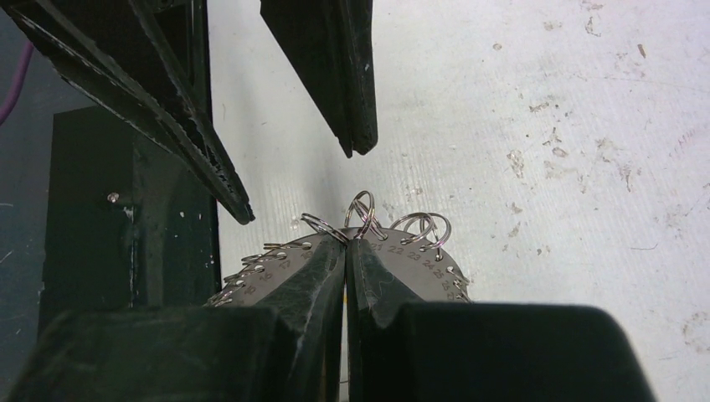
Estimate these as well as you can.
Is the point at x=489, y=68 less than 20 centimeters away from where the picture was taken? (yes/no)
no
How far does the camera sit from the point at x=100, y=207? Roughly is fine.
Around 28 centimeters.
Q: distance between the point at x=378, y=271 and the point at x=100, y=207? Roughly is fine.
Just about 28 centimeters.
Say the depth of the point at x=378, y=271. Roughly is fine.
Roughly 10 centimeters.
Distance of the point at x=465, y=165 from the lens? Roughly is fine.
Maybe 27 centimeters.
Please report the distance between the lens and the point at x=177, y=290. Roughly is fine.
I'd estimate 26 centimeters.
